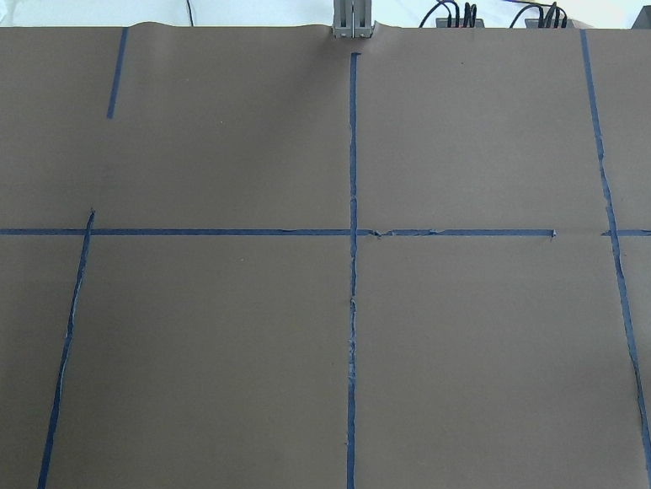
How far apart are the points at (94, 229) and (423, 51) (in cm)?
62.5
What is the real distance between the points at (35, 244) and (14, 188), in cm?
11.3
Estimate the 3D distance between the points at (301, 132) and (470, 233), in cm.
32.3
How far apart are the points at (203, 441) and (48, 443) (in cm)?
20.8
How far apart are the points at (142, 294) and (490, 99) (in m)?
0.65
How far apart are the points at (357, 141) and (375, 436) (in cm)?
47.7
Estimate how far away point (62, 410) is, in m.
0.80
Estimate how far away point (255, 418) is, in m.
0.80
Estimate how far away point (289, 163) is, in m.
0.94
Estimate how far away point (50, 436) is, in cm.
78.8
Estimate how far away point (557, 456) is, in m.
0.79
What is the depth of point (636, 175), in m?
0.94
